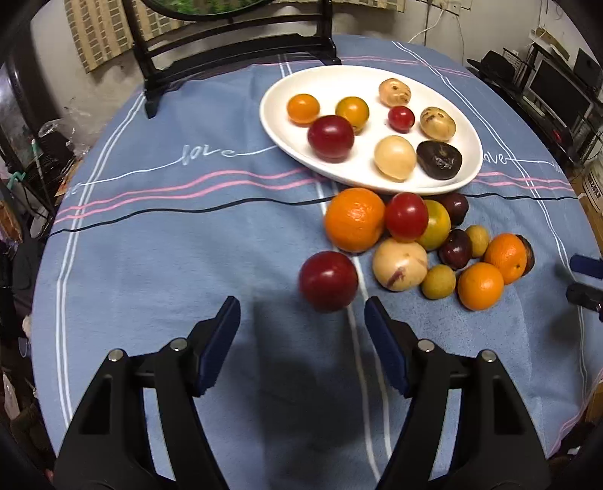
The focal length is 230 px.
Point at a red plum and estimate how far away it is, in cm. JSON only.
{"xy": [328, 280], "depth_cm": 13.0}
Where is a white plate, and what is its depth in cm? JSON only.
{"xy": [471, 150], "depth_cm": 19.3}
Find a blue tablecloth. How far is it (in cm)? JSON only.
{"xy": [169, 245], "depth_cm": 17.3}
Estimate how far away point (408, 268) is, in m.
0.138
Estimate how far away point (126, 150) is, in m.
0.243
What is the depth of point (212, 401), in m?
0.119
